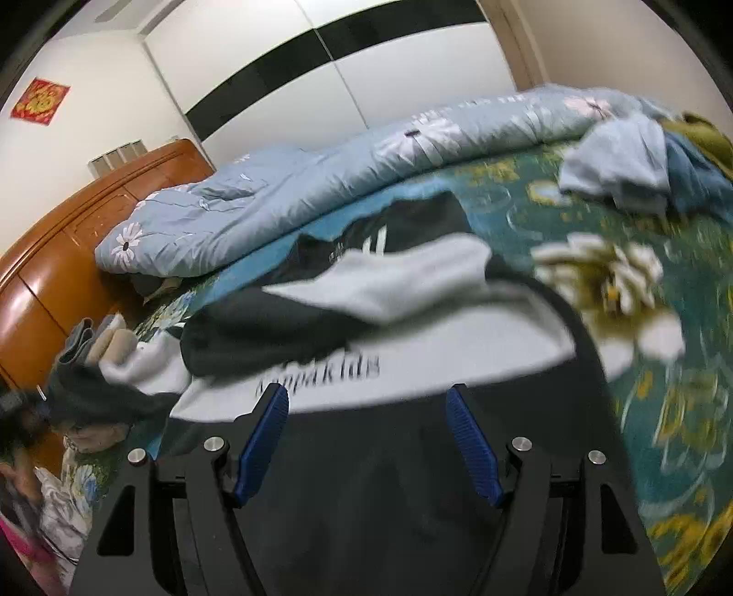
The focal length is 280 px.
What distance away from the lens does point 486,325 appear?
191 mm

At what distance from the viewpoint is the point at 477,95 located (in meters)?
1.213

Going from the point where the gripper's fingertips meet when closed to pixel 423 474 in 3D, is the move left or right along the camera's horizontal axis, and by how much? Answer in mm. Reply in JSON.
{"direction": "right", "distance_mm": 29}

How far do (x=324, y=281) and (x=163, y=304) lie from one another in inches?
29.22

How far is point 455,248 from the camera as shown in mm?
221

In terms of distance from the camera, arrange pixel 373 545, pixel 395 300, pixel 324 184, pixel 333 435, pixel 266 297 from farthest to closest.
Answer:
pixel 324 184 → pixel 266 297 → pixel 395 300 → pixel 333 435 → pixel 373 545

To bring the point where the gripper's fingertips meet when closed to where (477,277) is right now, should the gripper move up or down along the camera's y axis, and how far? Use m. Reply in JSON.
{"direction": "up", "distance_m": 0.066}

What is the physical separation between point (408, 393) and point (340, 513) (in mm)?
89

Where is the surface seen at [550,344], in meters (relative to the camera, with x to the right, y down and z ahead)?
(0.119, 0.018, 0.152)

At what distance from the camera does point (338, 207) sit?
1.869 ft

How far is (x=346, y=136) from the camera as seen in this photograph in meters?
1.463

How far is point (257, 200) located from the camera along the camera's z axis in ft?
2.334

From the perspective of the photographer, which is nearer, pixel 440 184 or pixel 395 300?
pixel 395 300

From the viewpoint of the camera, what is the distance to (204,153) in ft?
4.871

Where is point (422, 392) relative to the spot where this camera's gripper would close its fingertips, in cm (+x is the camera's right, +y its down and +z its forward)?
(3.6, 1.3, 4.8)

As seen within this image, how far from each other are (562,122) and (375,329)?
587mm

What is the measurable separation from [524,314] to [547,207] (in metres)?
0.193

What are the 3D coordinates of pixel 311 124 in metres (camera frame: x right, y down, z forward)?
(-0.325, -1.168, 1.407)

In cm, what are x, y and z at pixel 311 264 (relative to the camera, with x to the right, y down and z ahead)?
(-7.6, -7.3, 38.7)

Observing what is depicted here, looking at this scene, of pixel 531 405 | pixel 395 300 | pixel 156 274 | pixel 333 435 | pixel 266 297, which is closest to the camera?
pixel 531 405

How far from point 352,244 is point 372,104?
4.902ft

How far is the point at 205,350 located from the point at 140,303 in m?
0.787

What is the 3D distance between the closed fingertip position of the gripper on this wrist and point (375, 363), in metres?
0.086

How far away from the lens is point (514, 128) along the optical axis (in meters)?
0.408

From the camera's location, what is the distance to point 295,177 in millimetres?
723

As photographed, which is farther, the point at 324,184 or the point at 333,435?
the point at 324,184
